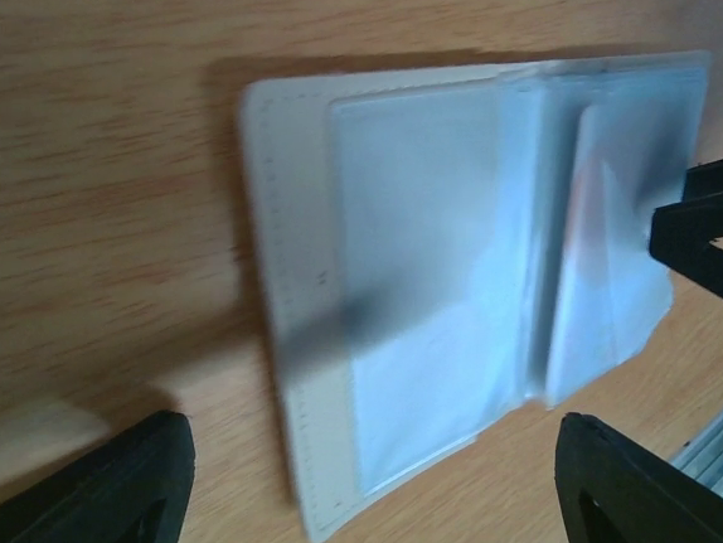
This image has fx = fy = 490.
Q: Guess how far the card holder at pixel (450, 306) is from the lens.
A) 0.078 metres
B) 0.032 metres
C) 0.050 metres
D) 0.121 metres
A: D
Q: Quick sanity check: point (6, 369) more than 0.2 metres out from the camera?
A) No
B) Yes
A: A
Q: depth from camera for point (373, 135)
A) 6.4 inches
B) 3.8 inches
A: B
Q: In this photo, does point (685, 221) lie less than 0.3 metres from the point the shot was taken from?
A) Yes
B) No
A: A
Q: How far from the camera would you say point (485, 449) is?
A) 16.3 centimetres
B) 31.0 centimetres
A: A
